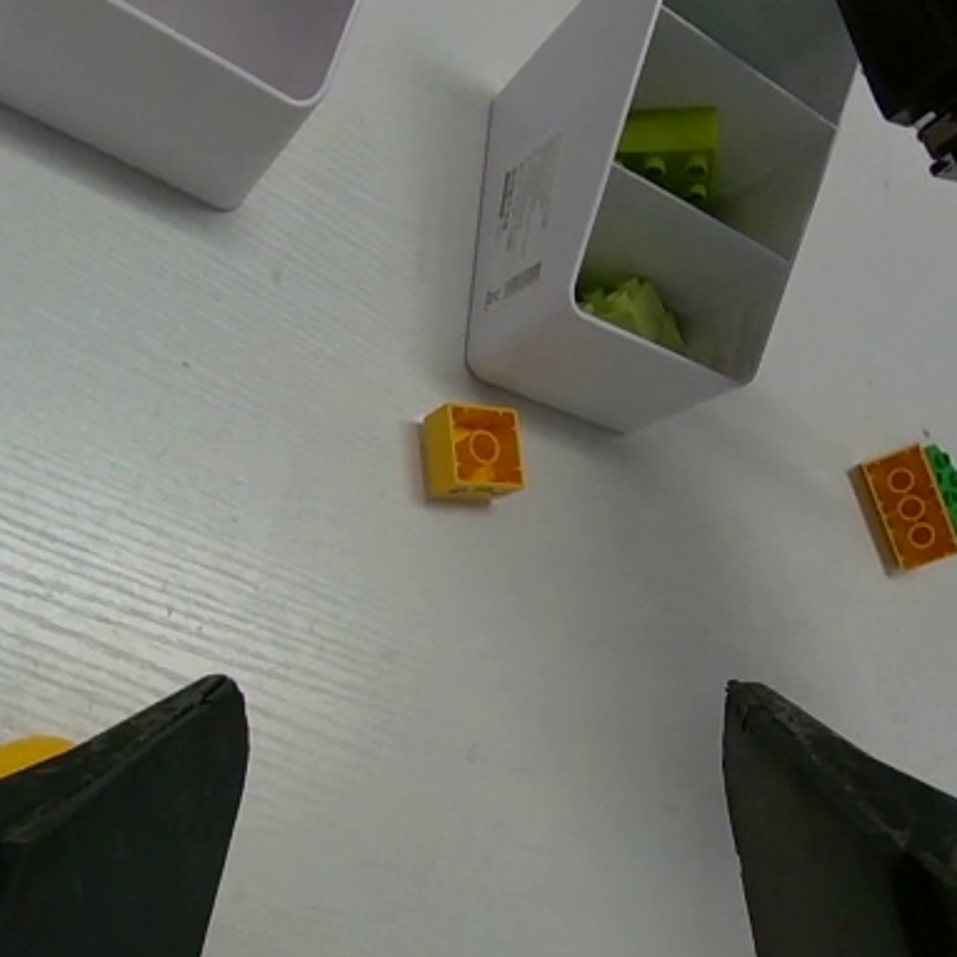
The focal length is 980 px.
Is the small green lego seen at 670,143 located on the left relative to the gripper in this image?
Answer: no
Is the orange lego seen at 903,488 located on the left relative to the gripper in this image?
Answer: no
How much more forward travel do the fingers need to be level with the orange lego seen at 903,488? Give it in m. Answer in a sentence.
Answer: To be level with the orange lego seen at 903,488, the gripper must still advance 0.299 metres.
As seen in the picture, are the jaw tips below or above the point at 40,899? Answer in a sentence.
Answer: In the picture, the jaw tips are above the point at 40,899.
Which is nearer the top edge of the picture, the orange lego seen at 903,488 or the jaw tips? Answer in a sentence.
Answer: The orange lego seen at 903,488 is nearer the top of the picture than the jaw tips.
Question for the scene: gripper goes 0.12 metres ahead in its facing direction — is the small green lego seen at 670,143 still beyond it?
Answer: yes
